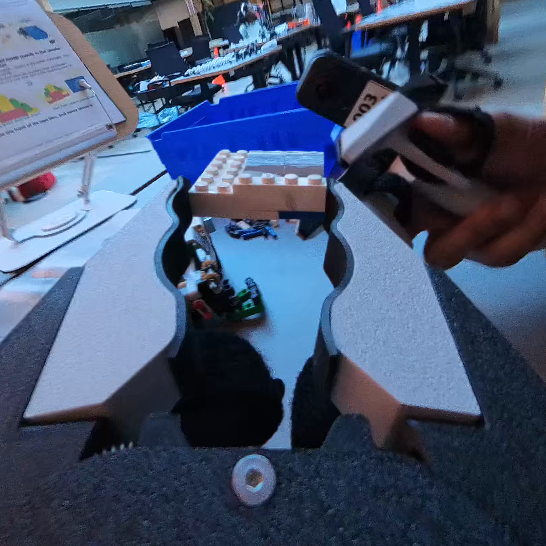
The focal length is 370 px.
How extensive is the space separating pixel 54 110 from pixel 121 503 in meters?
0.60

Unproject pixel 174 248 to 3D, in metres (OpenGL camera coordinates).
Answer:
(-0.028, 0.007, -0.101)

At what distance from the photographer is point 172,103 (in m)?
3.37

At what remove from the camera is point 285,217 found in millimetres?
128

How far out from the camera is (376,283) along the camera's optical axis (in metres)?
0.09

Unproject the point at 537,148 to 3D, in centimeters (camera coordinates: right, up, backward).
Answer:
(14.8, 7.2, -20.4)

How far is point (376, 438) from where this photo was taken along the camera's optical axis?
73 millimetres

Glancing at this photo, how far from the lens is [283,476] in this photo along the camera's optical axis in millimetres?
55

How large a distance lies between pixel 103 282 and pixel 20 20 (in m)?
0.65

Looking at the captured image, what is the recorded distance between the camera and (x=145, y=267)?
0.09 meters

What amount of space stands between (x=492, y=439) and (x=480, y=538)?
0.057 feet

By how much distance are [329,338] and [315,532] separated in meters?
0.03

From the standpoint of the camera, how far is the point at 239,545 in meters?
0.05

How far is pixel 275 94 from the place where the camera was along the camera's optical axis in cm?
63.8

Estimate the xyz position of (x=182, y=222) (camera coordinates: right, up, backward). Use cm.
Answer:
(-3.0, 1.7, -11.7)

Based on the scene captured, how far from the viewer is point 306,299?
0.32 m

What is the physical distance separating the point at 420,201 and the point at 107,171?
3.76 metres
